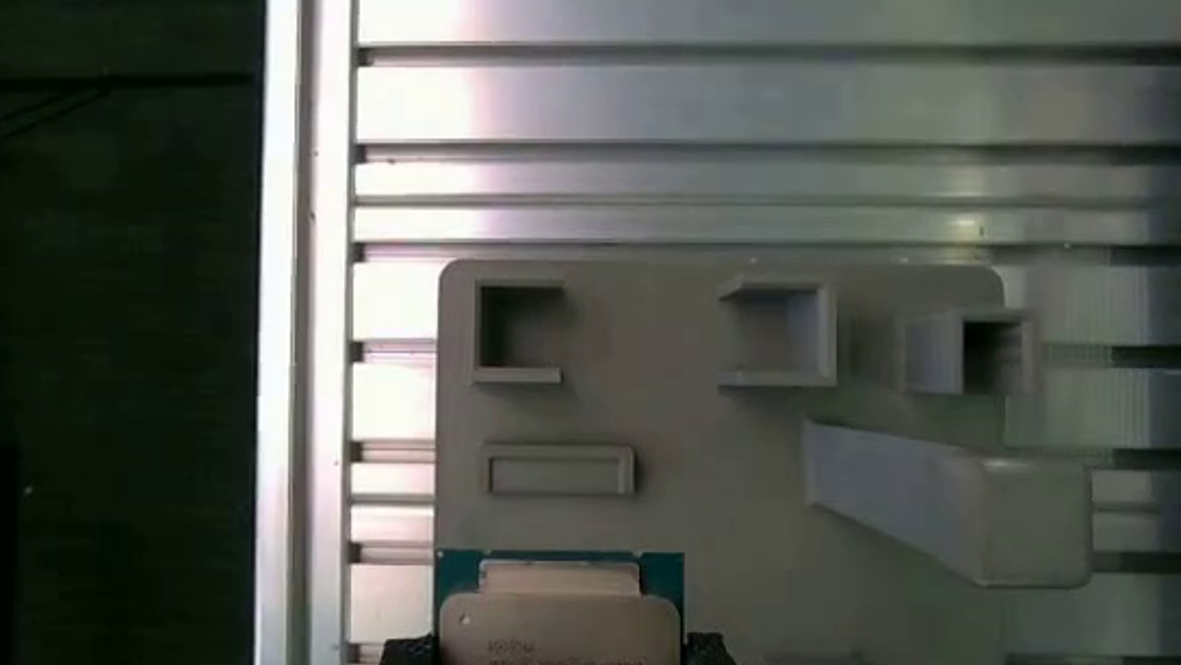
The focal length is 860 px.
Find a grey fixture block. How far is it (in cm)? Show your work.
Location: (1002, 520)
Edge pixels: (937, 560), (955, 447)
Size in pixels = √((955 − 937)² + (560 − 447)²) = 114 px
Actual size ≈ 2.7 cm
Distance from the camera = focal length × actual size / size in pixels = 860 × 2.7 / 114 = 20.4 cm
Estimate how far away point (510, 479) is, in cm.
32.4
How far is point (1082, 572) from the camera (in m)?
0.19
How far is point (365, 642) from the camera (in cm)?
33.9
